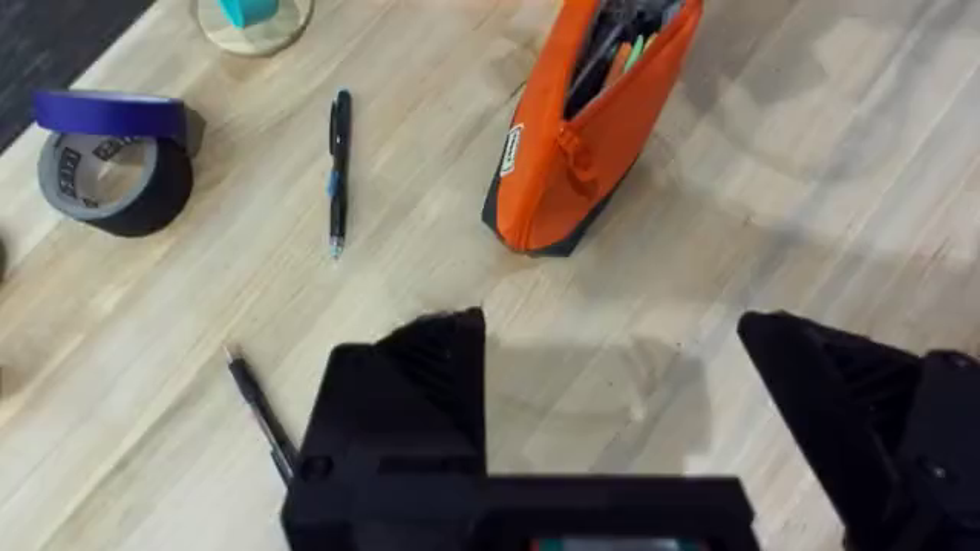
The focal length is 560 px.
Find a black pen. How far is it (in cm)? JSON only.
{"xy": [342, 104], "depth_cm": 46.0}
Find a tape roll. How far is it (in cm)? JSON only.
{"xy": [120, 130], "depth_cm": 39.5}
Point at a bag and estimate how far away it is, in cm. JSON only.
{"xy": [567, 159], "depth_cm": 35.9}
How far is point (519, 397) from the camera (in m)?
0.414
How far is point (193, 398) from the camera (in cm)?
42.6
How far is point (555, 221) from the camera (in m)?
0.389
